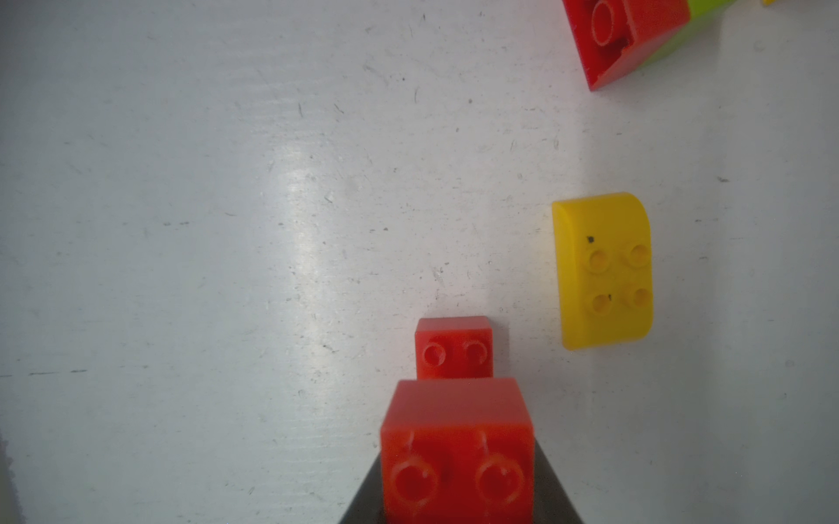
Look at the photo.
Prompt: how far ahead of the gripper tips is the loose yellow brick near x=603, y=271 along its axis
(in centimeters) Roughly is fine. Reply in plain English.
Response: The approach-axis offset between the TCP and the loose yellow brick near x=603, y=271 is 4 centimeters.

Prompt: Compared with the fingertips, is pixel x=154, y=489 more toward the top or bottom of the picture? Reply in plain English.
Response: Pixel x=154, y=489 is nearer the bottom of the picture than the fingertips.

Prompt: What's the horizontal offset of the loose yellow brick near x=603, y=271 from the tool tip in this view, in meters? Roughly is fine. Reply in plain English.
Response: Compared with the fingertips, the loose yellow brick near x=603, y=271 sits off to the side by 0.06 meters to the right.

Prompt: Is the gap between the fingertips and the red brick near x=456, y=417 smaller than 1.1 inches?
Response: no

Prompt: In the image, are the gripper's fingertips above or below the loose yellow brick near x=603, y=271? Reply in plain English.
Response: The gripper's fingertips appear below the loose yellow brick near x=603, y=271 in the image.

